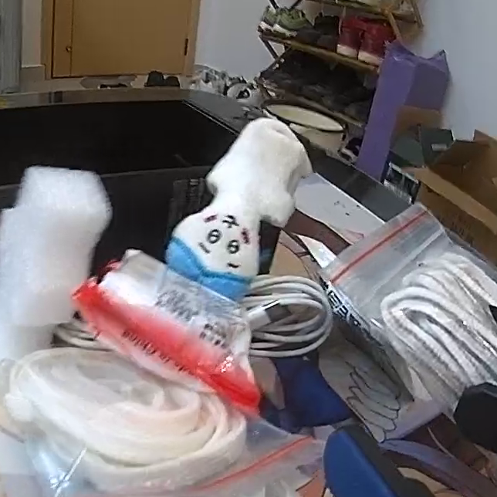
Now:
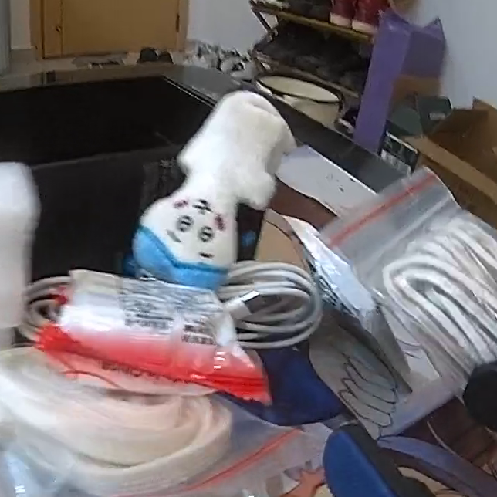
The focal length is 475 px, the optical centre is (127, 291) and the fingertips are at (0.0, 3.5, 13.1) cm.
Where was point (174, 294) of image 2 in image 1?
[204, 300]
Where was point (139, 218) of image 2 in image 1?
[171, 231]
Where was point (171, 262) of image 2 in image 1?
[201, 271]
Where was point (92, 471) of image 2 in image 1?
[113, 469]
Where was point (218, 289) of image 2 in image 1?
[240, 299]
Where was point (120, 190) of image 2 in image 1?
[151, 205]
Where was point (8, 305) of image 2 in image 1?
[65, 302]
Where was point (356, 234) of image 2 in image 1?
[364, 261]
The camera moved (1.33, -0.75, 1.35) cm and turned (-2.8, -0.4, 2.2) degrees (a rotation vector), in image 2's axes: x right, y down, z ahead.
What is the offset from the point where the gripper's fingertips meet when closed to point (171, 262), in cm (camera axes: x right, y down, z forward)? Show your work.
Match in image 1: (201, 271)
Lens distortion: small
Corrected for the turn = (201, 271) rotated by (2.8, 0.4, -2.2) degrees = (203, 245)
Disparity in x = 203 − 171 = 32 px
Pixels from centre = 203 − 127 = 76 px
Depth = (focal length × move right − pixels from centre × move ahead) ÷ disparity = (475 × 1.33 − 76 × 1.35) ÷ 32 = (631.75 − 102.6) ÷ 32 = 529.15 ÷ 32 = 16.5 cm
Right of the camera = (x − centre x) × depth ÷ focal length = (171 − 127) × 16.5 ÷ 475 = 1.5 cm
Down from the camera = (y − centre y) × depth ÷ focal length = (262 − 291) × 16.5 ÷ 475 = -1.0 cm
Offset = (right, down, depth) − fingertips = (1.5, -1.0, 16.5) − (0.0, 3.5, 13.1) = (1.5, -4.5, 3.4) cm
Between the fingers? no
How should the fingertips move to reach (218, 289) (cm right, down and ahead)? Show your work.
Match in image 1: (240, 299)
Lens distortion: too large to triangulate
Estimated depth ≈ 17.4 cm
Right of the camera = (x − centre x) × depth ÷ focal length = (218 − 127) × 17.4 ÷ 475 = 3.3 cm
Down from the camera = (y − centre y) × depth ÷ focal length = (289 − 291) × 17.4 ÷ 475 = -0.1 cm
Offset = (right, down, depth) − fingertips = (3.3, -0.1, 17.4) − (0.0, 3.5, 13.1) = (3.3, -3.6, 4.3) cm
Between the fingers? no
